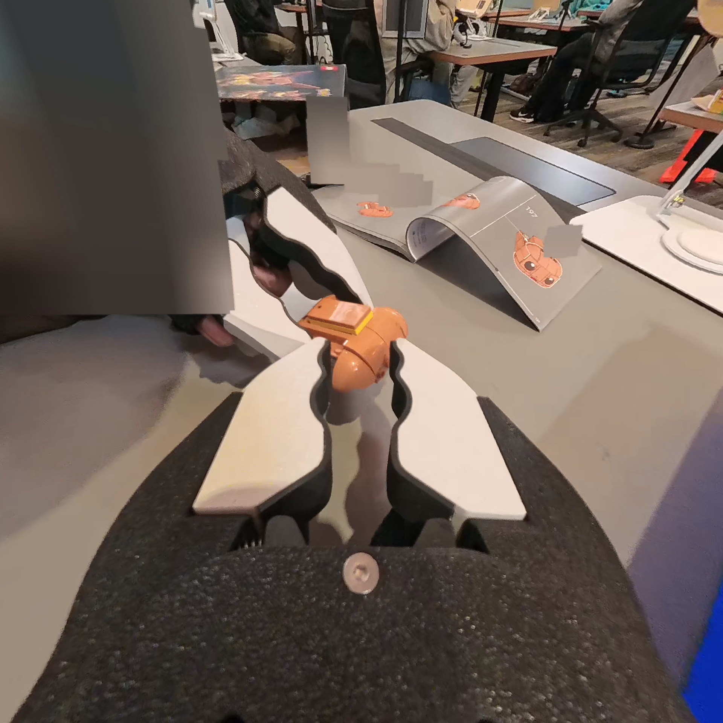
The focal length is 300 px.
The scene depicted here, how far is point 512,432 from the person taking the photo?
3.26 inches

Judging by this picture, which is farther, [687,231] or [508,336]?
[687,231]

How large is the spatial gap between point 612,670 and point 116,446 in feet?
0.78

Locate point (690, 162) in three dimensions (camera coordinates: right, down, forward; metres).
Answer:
(1.284, -0.776, 1.182)

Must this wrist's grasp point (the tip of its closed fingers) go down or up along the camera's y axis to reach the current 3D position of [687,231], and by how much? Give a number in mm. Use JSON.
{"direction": "up", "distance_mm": 129}

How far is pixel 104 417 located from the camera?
201 millimetres

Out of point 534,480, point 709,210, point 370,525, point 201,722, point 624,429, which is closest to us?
point 201,722

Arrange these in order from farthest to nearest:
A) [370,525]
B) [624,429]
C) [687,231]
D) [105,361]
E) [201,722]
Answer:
[687,231] → [105,361] → [624,429] → [370,525] → [201,722]

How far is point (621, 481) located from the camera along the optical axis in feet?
0.57

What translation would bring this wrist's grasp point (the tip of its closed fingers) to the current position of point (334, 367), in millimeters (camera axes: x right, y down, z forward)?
(-13, 12, 9)

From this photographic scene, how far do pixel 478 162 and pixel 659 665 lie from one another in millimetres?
565

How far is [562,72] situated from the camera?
2810 millimetres

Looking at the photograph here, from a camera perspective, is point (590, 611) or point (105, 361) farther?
point (105, 361)

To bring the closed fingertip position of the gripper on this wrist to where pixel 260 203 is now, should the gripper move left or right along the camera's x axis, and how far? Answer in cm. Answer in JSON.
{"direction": "left", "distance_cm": 5.8}

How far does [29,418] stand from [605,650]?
300mm

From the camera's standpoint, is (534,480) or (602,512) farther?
(602,512)

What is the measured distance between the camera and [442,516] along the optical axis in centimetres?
6.6

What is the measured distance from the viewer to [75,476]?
0.18m

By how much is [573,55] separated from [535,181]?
3680mm

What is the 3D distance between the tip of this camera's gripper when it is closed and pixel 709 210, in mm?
500

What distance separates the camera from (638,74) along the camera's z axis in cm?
260.2

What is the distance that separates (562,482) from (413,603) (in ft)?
0.15

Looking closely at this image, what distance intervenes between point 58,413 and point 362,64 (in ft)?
8.01

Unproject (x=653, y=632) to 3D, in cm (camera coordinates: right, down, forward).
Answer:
(12.8, 11.9, 13.3)

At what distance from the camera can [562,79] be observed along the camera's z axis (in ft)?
9.37

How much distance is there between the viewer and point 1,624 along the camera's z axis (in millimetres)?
137

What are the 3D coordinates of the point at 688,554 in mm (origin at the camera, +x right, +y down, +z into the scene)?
(163, 96, 151)
